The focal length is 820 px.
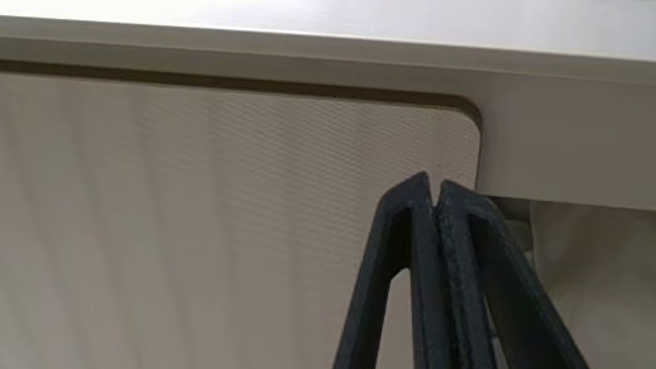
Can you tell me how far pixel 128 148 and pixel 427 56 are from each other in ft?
0.63

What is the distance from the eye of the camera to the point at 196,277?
57.3cm

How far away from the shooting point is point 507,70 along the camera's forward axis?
1.445 feet

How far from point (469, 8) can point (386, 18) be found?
4.9 centimetres

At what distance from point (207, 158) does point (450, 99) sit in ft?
0.49

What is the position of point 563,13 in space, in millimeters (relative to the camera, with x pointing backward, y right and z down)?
(-465, 132, -96)

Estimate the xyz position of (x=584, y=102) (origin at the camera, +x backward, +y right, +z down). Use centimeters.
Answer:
(-44.9, 14.0, -4.4)

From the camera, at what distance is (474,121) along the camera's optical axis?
45.8 centimetres

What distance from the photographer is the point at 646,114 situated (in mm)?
446

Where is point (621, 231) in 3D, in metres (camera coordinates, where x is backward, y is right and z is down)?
(-0.737, 0.266, 0.043)

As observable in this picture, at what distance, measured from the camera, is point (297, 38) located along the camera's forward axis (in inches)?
17.72

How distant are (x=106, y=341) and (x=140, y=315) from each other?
48mm

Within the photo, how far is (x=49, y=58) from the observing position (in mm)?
491

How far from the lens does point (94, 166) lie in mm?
525

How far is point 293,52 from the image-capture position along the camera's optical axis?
0.46 m

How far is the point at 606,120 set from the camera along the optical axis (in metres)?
0.45
